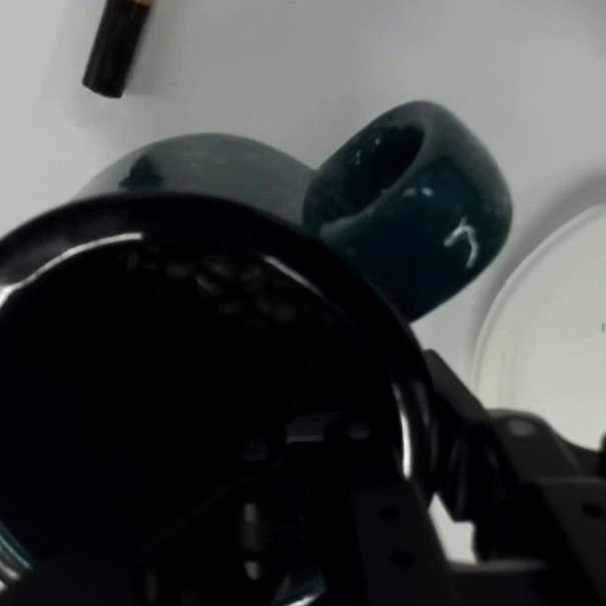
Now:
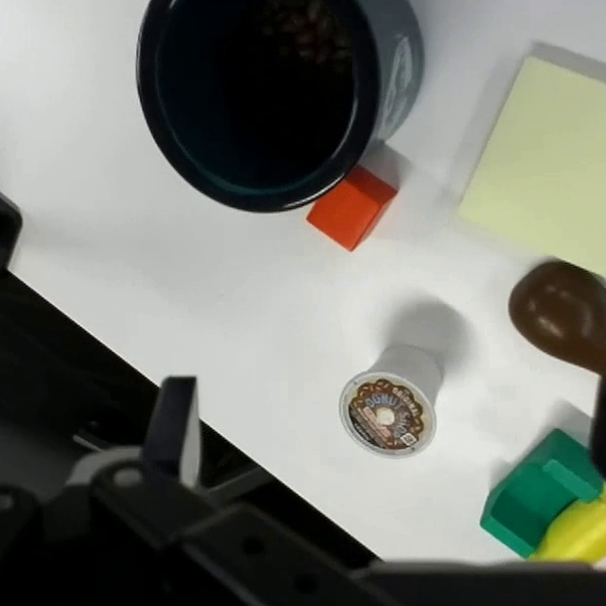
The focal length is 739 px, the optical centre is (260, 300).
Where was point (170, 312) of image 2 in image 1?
out of view
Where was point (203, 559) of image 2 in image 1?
on the gripper
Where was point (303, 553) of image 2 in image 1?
on the gripper
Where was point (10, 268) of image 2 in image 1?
out of view
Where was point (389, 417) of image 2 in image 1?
out of view
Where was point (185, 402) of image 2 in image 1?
on the gripper
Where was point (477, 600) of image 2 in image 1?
on the gripper
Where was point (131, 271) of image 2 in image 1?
out of view
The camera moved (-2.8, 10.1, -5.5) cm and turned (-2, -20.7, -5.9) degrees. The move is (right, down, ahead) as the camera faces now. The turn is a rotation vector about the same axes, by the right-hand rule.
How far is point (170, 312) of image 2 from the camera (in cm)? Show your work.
Match in image 1: out of view, so can't triangulate
Estimated depth ≈ 47.0 cm
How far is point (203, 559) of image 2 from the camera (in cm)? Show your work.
Match in image 1: it moves with the camera, so can't triangulate
Estimated depth ≈ 8.8 cm
